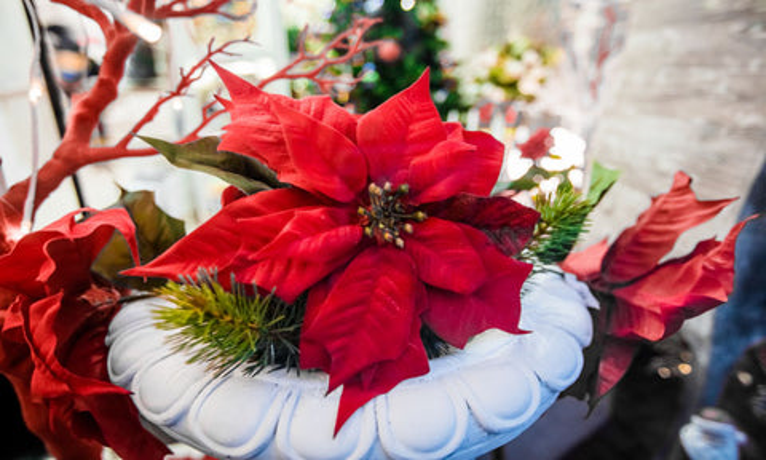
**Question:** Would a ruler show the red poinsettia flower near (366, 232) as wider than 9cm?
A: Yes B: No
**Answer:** A: Yes

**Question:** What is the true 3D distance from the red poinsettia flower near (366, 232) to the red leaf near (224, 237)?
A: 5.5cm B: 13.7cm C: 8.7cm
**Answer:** C: 8.7cm

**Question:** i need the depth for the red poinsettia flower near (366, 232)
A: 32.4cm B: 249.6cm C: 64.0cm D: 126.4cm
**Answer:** A: 32.4cm

